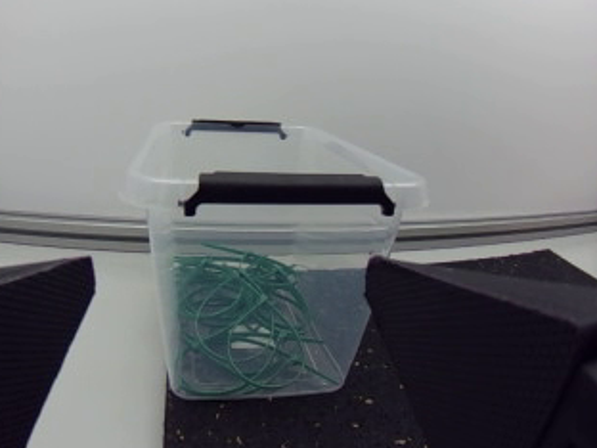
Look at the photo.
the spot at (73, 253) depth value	545 millimetres
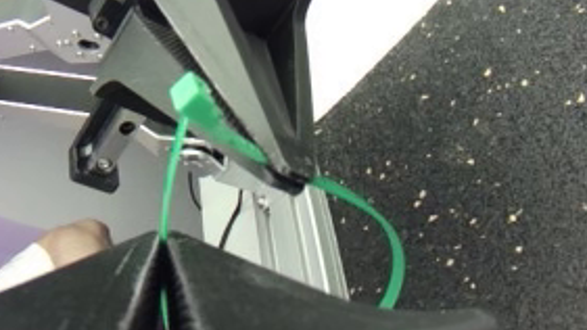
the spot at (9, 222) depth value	1231 millimetres
